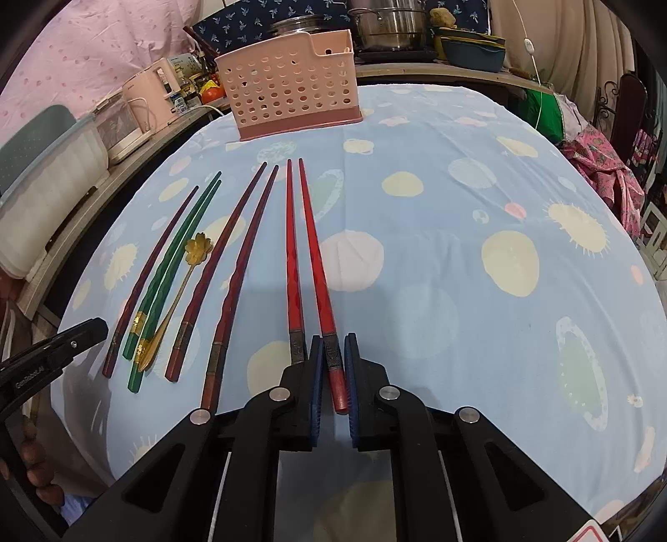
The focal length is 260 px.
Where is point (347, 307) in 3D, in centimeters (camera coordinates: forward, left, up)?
(14.0, -0.6, -1.4)

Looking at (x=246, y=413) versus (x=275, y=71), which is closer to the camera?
(x=246, y=413)

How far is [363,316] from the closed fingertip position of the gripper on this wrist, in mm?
23

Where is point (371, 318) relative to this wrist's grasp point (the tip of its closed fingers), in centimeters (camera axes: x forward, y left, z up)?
(0.4, -1.8, 1.7)

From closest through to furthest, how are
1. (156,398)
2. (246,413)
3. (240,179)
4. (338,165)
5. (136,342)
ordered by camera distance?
1. (246,413)
2. (156,398)
3. (136,342)
4. (338,165)
5. (240,179)

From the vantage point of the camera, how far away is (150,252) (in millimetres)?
215

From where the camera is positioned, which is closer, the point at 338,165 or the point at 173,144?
the point at 338,165

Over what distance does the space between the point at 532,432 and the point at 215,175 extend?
0.374m

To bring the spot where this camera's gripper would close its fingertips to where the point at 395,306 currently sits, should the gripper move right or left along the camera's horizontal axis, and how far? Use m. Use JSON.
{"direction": "right", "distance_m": 0.031}

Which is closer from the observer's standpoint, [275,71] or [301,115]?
[275,71]

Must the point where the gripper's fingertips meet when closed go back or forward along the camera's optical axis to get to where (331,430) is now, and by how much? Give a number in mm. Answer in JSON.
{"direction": "back", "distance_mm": 27}

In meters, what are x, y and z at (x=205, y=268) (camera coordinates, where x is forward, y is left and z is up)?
(0.180, 0.098, 0.009)

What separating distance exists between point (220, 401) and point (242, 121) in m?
0.365

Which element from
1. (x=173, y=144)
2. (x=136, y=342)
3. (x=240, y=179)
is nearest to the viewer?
(x=136, y=342)

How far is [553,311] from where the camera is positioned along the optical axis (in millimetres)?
111

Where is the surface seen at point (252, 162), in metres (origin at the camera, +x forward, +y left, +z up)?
(0.276, 0.099, 0.141)

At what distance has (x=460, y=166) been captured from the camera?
0.203 meters

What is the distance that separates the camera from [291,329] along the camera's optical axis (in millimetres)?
135

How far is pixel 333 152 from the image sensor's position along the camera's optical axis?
0.823 feet

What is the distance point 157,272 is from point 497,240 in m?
0.270

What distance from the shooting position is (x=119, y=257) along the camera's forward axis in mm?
228

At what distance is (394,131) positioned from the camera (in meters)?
0.262

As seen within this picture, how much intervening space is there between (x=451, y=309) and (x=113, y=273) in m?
0.325

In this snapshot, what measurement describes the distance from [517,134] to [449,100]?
171 millimetres

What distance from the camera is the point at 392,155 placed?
8.96 inches

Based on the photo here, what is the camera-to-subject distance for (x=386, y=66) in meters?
0.583

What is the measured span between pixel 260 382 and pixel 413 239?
0.125 meters
